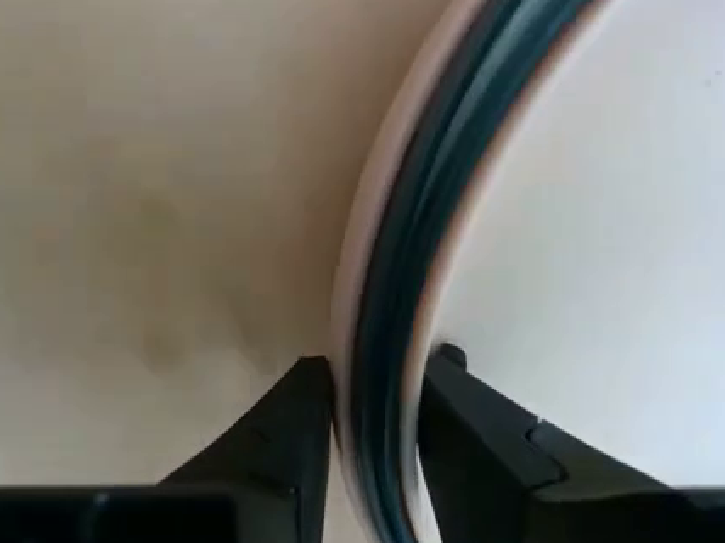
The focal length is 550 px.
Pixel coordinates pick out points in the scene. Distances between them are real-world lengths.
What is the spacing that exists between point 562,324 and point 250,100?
0.077m

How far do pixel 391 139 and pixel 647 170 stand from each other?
0.058m

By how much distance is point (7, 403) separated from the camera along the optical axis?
9.3 centimetres

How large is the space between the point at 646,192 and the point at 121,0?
0.333ft

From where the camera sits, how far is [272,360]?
0.117 metres

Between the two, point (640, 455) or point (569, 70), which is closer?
point (569, 70)

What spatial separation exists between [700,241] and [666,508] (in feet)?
0.325

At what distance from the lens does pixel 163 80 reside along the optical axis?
0.087 meters

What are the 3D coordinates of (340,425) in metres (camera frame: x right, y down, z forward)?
(-0.004, 0.026, 0.093)

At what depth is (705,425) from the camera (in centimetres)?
13.8

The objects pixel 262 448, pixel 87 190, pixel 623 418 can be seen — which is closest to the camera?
pixel 262 448

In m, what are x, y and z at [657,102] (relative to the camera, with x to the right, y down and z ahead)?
(0.055, -0.032, 0.106)

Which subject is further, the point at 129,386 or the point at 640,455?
the point at 640,455

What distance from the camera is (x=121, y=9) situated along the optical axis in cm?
8.1

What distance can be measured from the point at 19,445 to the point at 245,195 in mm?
62

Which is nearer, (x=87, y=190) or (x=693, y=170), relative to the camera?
(x=87, y=190)

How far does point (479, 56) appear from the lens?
3.08 inches

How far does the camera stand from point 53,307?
9.1cm

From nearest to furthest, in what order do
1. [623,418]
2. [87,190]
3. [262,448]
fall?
[262,448] → [87,190] → [623,418]

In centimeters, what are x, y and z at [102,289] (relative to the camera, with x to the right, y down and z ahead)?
(-4.6, 0.3, 9.4)

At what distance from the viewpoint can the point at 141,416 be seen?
0.107 metres

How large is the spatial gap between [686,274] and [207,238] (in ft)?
0.334

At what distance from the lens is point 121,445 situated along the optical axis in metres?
0.107
